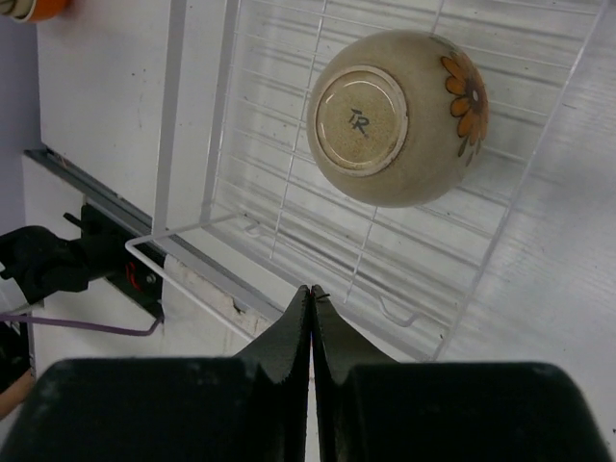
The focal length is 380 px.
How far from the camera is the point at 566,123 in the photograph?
0.24 meters

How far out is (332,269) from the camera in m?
0.34

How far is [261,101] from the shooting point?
0.37 m

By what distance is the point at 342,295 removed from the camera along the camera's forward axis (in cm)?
37.3

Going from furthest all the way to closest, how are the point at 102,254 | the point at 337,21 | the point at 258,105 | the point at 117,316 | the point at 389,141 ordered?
the point at 117,316, the point at 102,254, the point at 258,105, the point at 337,21, the point at 389,141

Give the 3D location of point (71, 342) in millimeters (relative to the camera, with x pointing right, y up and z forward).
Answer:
(-484, -209, 742)

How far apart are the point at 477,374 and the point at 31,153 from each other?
2.665 ft

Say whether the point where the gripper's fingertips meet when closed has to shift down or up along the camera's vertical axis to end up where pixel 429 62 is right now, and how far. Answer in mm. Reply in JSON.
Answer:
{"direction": "up", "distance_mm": 110}

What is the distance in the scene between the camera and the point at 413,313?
0.34m

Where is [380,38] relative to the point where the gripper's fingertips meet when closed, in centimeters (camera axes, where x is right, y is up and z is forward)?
(3.7, 12.7, 5.8)

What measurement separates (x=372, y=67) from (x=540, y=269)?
0.628 feet

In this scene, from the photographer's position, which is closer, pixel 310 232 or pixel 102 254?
pixel 310 232

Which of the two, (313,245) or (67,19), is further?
(67,19)

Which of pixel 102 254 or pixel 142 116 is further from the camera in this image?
pixel 102 254

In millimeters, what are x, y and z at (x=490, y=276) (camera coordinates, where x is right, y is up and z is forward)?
(137, -31, 296)

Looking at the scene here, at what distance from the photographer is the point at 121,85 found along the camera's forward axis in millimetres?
480

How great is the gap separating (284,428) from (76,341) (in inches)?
32.81

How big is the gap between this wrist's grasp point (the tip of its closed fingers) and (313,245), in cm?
22.9

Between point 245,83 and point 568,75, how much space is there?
272 mm

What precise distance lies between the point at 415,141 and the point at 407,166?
0.01 meters

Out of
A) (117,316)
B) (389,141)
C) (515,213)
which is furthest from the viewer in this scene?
(117,316)

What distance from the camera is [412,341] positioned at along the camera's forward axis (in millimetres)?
344

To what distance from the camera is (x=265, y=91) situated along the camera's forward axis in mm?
365

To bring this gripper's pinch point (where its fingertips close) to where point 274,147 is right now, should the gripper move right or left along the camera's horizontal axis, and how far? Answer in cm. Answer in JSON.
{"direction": "left", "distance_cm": 3.9}

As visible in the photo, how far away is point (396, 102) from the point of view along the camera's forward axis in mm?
194

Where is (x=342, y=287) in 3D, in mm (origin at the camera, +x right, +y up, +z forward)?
(26, -49, 371)

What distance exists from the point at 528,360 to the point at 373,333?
1.120ft
